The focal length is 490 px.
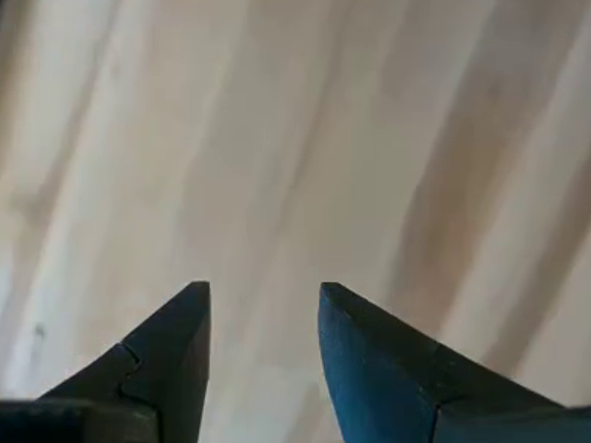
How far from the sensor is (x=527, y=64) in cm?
28.4

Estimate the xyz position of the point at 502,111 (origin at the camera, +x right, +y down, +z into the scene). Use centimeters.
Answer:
(11.2, -6.0, 28.7)

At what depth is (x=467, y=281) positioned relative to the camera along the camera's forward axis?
0.294 m

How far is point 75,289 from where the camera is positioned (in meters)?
0.338

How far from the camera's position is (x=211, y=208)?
0.318m

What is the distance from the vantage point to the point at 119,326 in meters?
0.333

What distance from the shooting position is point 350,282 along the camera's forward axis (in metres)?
0.305

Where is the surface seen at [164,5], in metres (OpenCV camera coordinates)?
(-0.087, -0.144, 0.317)

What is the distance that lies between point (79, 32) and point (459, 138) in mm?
261

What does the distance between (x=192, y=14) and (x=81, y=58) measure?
0.087m

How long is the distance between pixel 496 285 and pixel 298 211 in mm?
118

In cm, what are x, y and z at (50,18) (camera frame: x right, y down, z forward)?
(-17.6, -14.7, 33.2)

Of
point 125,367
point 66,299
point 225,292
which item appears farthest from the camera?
point 66,299

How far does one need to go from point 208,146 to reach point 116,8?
0.119 metres

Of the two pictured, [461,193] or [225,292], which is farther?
[225,292]

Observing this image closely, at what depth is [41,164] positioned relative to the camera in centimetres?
33.9

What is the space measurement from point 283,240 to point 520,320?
0.457ft

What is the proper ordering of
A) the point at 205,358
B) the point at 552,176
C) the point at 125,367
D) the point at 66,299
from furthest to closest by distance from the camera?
the point at 66,299 > the point at 552,176 > the point at 205,358 > the point at 125,367

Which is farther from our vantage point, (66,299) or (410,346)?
(66,299)

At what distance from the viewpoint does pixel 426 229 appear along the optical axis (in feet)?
0.973

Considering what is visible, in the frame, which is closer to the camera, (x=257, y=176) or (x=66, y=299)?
(x=257, y=176)

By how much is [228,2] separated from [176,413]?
0.297 m

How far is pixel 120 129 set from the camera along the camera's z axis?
32.7 cm
